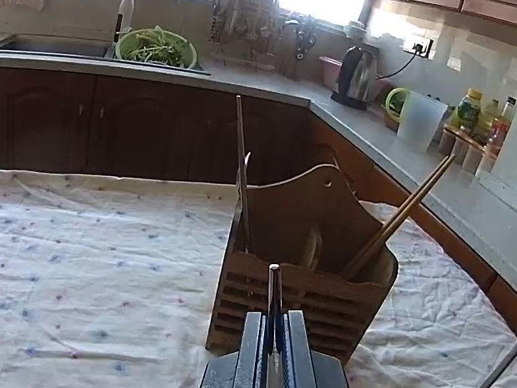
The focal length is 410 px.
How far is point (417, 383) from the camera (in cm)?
40.1
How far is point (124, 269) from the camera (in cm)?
43.7
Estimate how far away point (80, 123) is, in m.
1.17
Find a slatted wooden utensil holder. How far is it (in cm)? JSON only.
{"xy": [309, 222], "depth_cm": 37.7}
